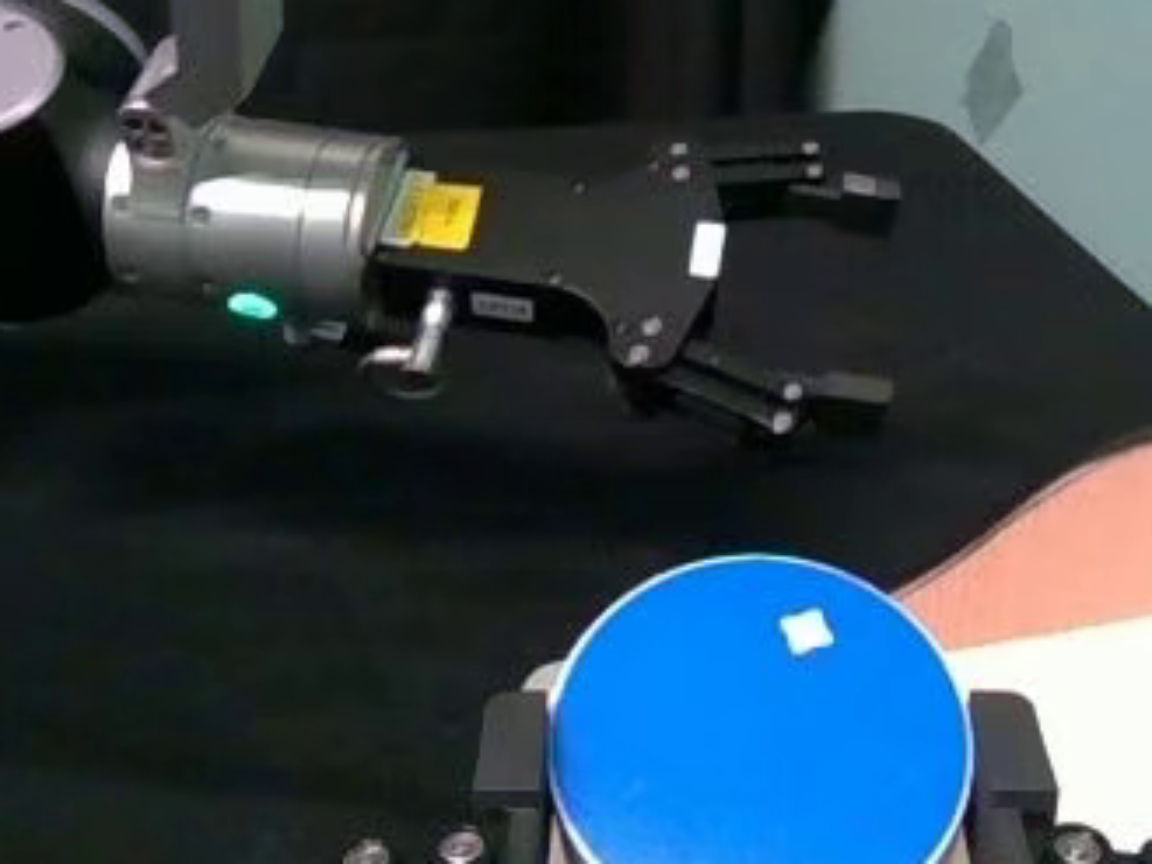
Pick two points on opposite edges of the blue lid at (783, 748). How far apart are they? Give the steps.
True size: about 4.4 cm
Opposite edges: (551, 748), (968, 748)
Size in the image = 968 - 551 = 417 px
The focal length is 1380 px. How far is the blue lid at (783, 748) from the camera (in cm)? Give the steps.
Distance = focal length * true size / size in the image = 1380 * 4.4 / 417 = 14.6 cm
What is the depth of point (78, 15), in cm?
41.7
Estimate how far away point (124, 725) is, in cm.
41.2
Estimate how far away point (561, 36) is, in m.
1.02
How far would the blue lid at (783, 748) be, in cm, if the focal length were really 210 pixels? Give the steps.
Distance = focal length * true size / size in the image = 210 * 4.4 / 417 = 2.2 cm
